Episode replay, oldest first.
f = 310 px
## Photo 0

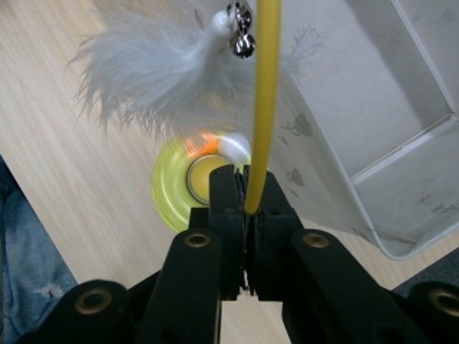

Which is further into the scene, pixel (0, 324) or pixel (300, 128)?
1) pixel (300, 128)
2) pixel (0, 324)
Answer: 2)
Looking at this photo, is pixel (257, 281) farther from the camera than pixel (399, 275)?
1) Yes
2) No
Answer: 2)
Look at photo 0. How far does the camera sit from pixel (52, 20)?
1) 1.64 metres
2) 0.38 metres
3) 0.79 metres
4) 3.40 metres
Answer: 2)
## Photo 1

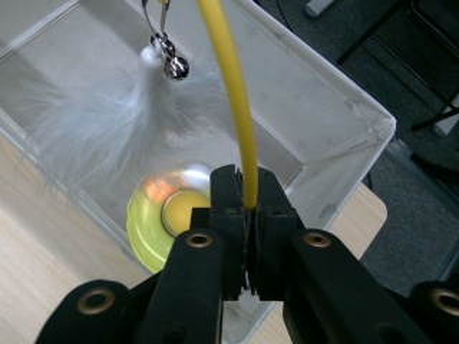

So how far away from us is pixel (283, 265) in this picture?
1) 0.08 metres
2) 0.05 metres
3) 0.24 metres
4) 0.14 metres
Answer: 1)
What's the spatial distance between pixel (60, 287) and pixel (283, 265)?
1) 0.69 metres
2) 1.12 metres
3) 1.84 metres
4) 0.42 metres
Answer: 4)
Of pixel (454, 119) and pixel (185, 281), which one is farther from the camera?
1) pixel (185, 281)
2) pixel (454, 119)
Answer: 2)
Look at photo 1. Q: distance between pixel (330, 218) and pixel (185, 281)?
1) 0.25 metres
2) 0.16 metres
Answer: 1)
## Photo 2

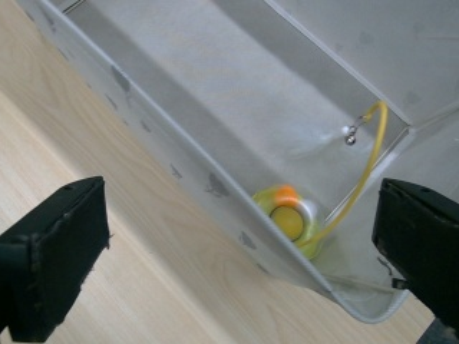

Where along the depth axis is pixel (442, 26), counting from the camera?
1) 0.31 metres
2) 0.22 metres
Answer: 1)
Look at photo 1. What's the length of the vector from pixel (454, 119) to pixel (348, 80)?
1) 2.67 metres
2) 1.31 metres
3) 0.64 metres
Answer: 2)
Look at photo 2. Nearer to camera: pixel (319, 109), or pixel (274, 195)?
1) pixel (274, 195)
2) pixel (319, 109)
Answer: 1)
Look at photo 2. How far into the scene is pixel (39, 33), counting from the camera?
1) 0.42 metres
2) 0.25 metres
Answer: 1)
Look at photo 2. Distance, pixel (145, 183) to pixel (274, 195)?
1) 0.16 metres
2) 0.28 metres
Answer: 1)
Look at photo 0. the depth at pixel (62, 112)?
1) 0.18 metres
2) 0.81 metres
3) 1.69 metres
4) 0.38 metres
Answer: 4)
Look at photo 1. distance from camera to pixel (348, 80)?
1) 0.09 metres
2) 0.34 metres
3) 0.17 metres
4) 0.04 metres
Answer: 2)
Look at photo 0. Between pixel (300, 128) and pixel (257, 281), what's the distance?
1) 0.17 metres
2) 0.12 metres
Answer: 1)
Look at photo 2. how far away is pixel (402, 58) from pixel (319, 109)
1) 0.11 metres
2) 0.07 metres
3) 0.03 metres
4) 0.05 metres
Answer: 1)
